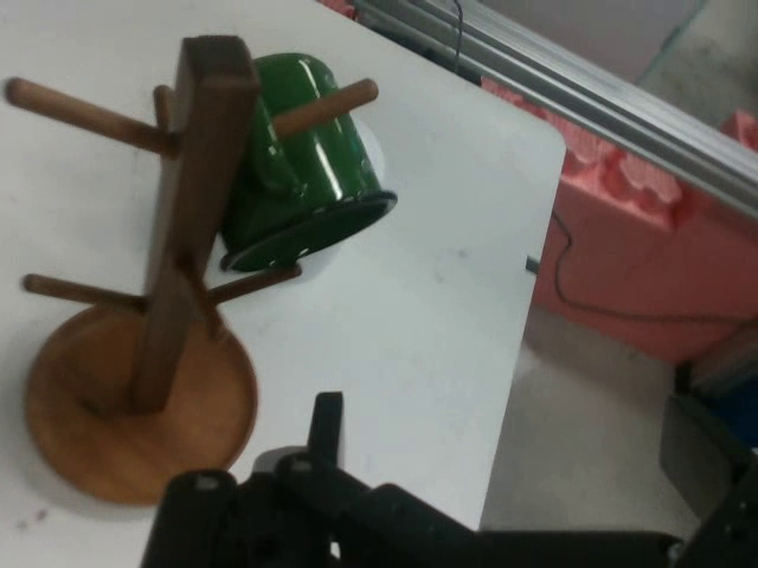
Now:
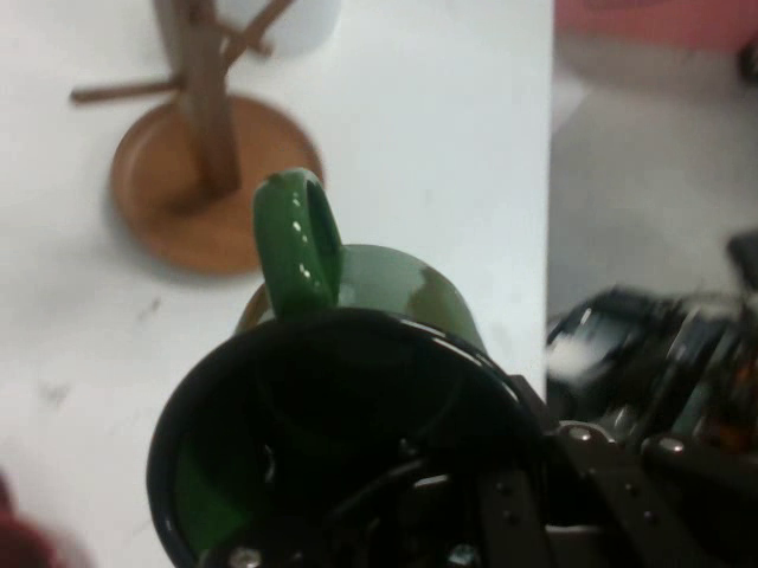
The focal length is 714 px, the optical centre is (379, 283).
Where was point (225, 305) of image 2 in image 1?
[104, 538]
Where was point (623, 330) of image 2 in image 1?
out of view
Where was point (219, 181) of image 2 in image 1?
[147, 398]
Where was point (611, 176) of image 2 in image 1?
[542, 453]
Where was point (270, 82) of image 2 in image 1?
[235, 304]
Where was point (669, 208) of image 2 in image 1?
[591, 502]
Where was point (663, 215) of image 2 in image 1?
[584, 508]
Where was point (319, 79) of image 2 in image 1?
[283, 314]
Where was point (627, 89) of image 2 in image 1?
[571, 372]
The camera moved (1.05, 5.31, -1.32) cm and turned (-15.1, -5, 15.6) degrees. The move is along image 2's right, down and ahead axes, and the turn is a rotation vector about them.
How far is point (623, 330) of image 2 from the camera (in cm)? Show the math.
Same point in image 1: out of view, so can't triangulate
Depth by eye ≈ 91.7 cm
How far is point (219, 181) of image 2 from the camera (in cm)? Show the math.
Same point in image 1: (147, 398)
Lens distortion: small
With the camera's turn undone = (147, 398) rotated by (15.1, 5, -15.6) degrees = (230, 258)
Parallax in y = 258 - 181 = 77 px
Pixels from centre = 258 - 283 = -25 px
Depth = (focal length · move down - pixels from centre · move ahead) / parallax = (714 · 5.31 - (-25) · (-1.32)) / 77 = (3791.34 - 33) / 77 = 3758.34 / 77 = 48.8 cm
